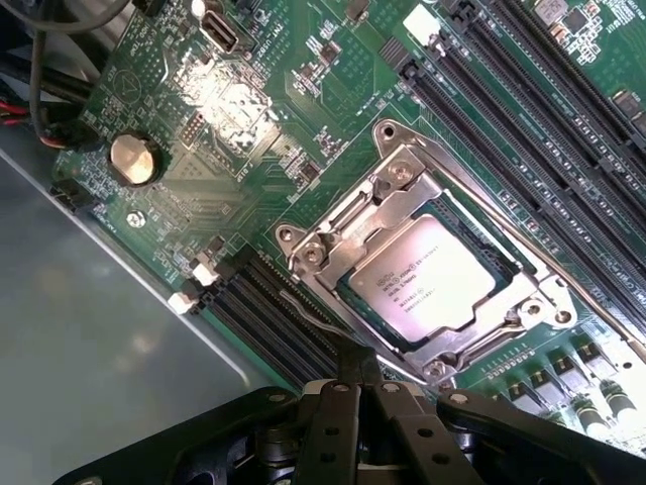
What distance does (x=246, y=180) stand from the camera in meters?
0.156

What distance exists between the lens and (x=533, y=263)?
0.458 feet

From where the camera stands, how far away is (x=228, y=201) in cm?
16.1

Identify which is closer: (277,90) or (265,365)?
(277,90)

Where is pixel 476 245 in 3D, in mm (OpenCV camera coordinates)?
(54, -1, 139)

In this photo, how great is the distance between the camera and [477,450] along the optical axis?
0.096 meters

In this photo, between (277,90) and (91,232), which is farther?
(91,232)

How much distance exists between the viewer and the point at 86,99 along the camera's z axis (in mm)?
166

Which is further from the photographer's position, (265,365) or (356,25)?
(265,365)

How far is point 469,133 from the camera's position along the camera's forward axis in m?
0.128

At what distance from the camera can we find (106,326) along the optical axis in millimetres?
156

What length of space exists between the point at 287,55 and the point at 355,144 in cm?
3.8

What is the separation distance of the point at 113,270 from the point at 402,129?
135 mm

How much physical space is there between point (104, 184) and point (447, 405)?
161 mm

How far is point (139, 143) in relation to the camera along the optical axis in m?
0.156

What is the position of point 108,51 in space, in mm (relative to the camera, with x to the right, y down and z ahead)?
(-91, -83, 167)

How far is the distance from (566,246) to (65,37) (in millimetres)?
217
